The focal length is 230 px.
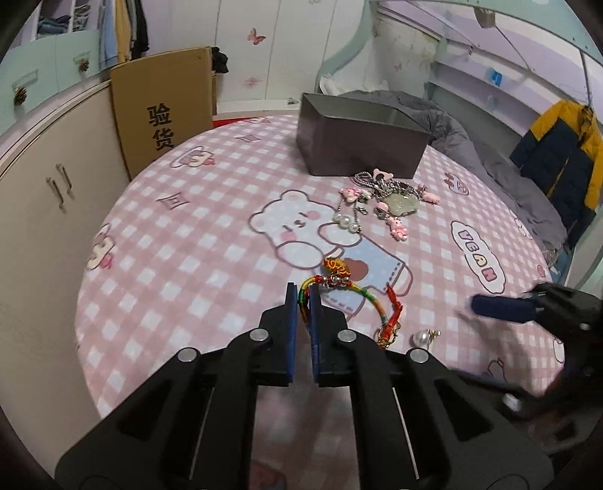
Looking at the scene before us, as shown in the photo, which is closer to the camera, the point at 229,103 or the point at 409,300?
the point at 409,300

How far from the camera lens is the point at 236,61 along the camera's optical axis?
4.021 ft

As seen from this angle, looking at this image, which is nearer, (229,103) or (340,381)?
(340,381)

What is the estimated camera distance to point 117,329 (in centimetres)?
10.2

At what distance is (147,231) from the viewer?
0.523 ft

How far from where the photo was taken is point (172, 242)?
6.20 inches

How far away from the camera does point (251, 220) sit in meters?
0.185

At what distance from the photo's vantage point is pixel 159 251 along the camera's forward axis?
5.90 inches

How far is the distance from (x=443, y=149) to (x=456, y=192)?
82.6 centimetres

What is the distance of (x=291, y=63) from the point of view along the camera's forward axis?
4.453ft

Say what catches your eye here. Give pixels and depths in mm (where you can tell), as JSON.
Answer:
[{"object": "pearl earring", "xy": [422, 338], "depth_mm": 130}, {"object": "cardboard carton", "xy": [162, 113], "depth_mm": 759}, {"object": "pink checked tablecloth", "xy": [181, 264], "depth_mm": 146}, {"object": "pale green pendant", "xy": [392, 196], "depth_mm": 225}, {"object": "open grey box", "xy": [362, 151], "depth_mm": 230}, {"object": "grey duvet", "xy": [509, 166]}]

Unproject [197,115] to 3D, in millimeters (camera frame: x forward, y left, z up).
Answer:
(846, 459, 507)

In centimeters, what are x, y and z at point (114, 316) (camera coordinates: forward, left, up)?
(10.8, 12.3, -5.5)

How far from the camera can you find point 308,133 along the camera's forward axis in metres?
0.237

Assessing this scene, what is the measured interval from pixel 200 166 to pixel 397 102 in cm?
158.4

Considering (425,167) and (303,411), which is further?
(425,167)

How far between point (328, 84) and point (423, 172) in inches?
59.63

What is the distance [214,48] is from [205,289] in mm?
1386
